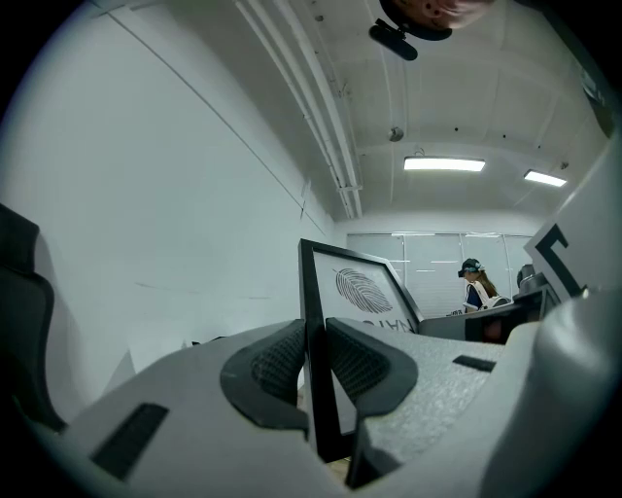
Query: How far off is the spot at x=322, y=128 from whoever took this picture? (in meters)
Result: Maybe 1.258 meters.
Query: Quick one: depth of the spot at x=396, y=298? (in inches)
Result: 6.3 inches, roughly.
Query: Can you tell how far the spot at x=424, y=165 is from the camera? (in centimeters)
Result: 150.8 centimeters or so.
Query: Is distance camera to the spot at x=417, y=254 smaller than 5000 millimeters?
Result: Yes.
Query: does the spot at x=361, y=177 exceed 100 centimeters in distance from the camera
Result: Yes.
